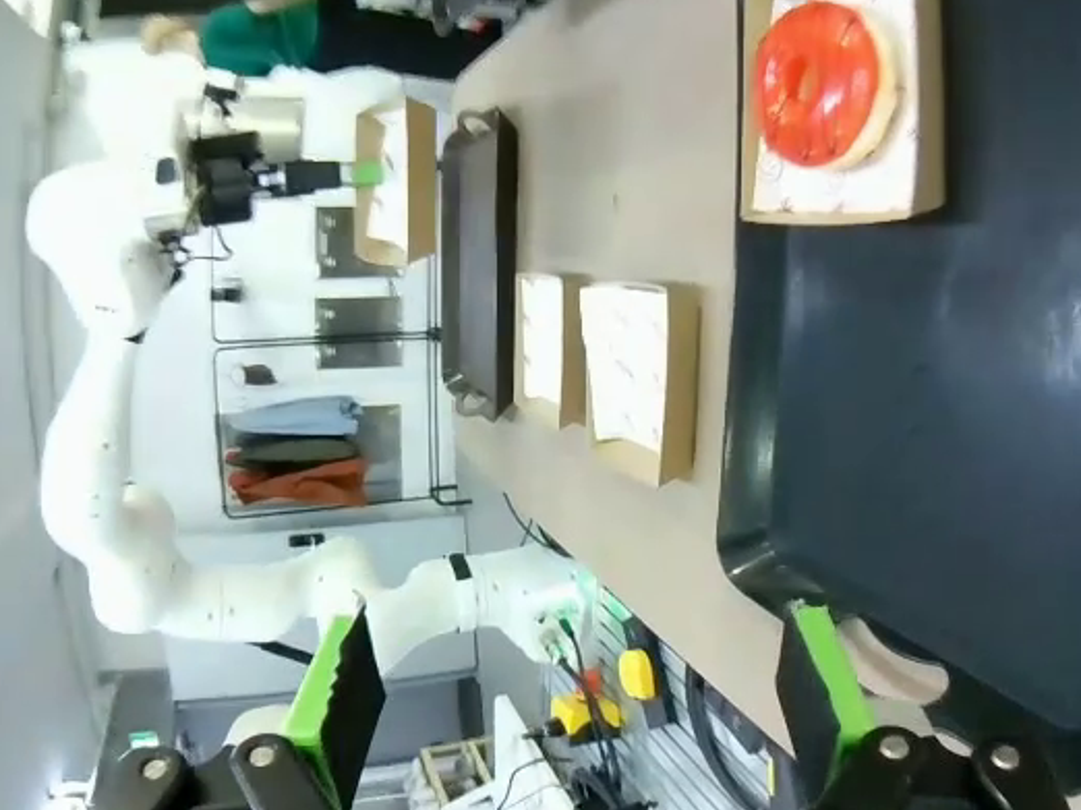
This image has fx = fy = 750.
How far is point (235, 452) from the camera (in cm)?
415.5
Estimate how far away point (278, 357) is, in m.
4.193
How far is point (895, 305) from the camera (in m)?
0.345
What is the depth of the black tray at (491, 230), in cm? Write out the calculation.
Actual span: about 40.2 cm
Edge pixels: (479, 114), (479, 415)
Span in pixels = 415 - 114 = 301 px
Depth = focal length * actual span / span in pixels = 750 * 40.2 / 301 = 100.2 cm
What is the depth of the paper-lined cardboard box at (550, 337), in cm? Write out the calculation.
Actual span: about 15.2 cm
Edge pixels: (550, 276), (550, 427)
Span in pixels = 427 - 276 = 151 px
Depth = focal length * actual span / span in pixels = 750 * 15.2 / 151 = 75.5 cm
